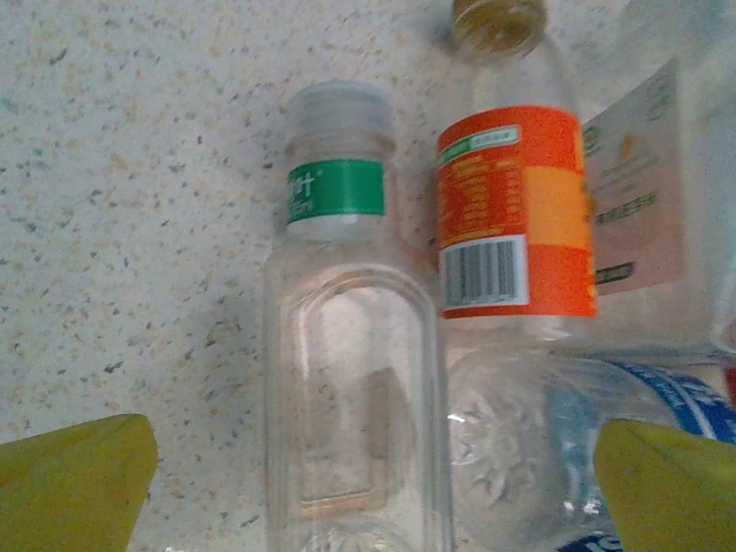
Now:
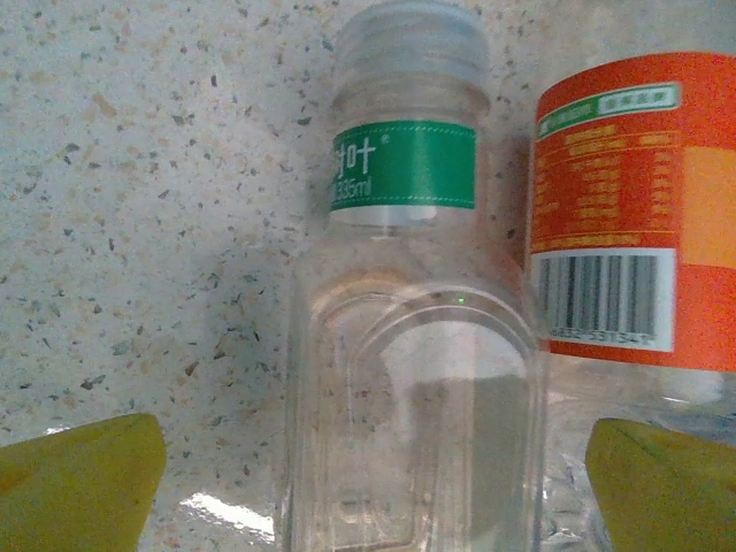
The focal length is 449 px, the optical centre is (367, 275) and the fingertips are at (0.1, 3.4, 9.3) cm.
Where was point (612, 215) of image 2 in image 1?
[484, 216]
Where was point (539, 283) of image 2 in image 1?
[445, 270]
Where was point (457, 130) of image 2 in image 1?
[369, 164]
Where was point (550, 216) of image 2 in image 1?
[448, 222]
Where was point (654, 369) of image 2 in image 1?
[518, 318]
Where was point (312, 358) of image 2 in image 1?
[280, 341]
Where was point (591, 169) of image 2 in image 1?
[469, 186]
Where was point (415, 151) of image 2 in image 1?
[341, 179]
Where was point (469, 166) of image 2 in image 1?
[379, 187]
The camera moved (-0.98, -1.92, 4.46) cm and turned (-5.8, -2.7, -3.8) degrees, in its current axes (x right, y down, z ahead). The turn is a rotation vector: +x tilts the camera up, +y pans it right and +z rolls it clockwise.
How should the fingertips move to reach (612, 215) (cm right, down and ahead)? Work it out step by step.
Same point in image 1: (484, 216)
Lens distortion: small
With the camera's turn undone = (484, 216) rotated by (5.8, 2.7, 3.8) degrees = (515, 177)
Parallax in x = 515 − 612 = -97 px
Pixels from centre = 515 − 367 = 148 px
Depth = (focal length × move right − pixels from centre × move ahead) ÷ parallax = (449 × (-0.98) − 148 × 4.46) ÷ (-97) = (-440.02 − 660.08) ÷ (-97) = -1100.1 ÷ (-97) = 11.3 cm
Right of the camera = (x − centre x) × depth ÷ focal length = (612 − 367) × 11.3 ÷ 449 = 6.2 cm
Down from the camera = (y − centre y) × depth ÷ focal length = (215 − 275) × 11.3 ÷ 449 = -1.5 cm
Offset = (right, down, depth) − fingertips = (6.2, -1.5, 11.3) − (0.1, 3.4, 9.3) = (6.1, -4.9, 2.0) cm
Between the fingers? no
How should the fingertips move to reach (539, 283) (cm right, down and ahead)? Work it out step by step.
Same point in image 1: (445, 270)
Lens distortion: small
With the camera's turn undone = (445, 270) rotated by (5.8, 2.7, 3.8) degrees = (469, 230)
Parallax in x = 469 − 539 = -70 px
Pixels from centre = 469 − 367 = 102 px
Depth = (focal length × move right − pixels from centre × move ahead) ÷ parallax = (449 × (-0.98) − 102 × 4.46) ÷ (-70) = (-440.02 − 454.92) ÷ (-70) = -894.94 ÷ (-70) = 12.8 cm
Right of the camera = (x − centre x) × depth ÷ focal length = (539 − 367) × 12.8 ÷ 449 = 4.9 cm
Down from the camera = (y − centre y) × depth ÷ focal length = (283 − 275) × 12.8 ÷ 449 = 0.2 cm
Offset = (right, down, depth) − fingertips = (4.9, 0.2, 12.8) − (0.1, 3.4, 9.3) = (4.8, -3.2, 3.5) cm
Between the fingers? no
